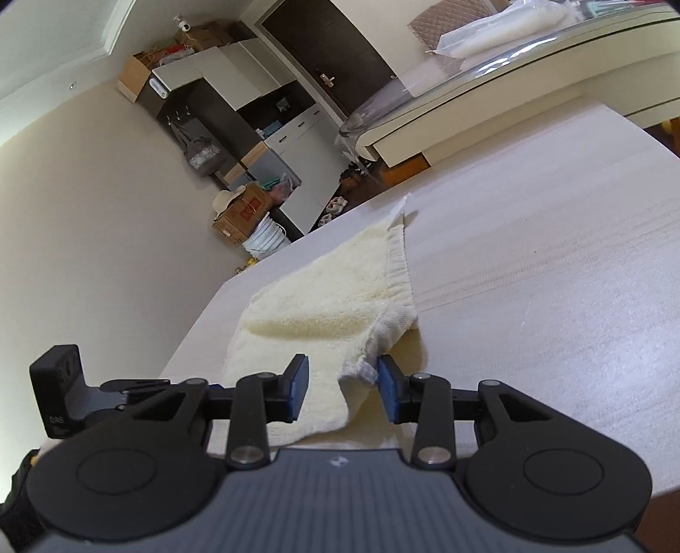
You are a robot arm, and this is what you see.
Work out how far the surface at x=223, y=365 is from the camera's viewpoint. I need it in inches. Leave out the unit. 14.2
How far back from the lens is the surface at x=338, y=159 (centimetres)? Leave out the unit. 304.3
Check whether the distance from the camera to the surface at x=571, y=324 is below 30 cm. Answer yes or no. yes
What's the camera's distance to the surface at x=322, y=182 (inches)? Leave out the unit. 108.0
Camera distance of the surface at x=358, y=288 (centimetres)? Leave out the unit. 27.9
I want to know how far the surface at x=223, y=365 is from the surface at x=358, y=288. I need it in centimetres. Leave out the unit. 20.4
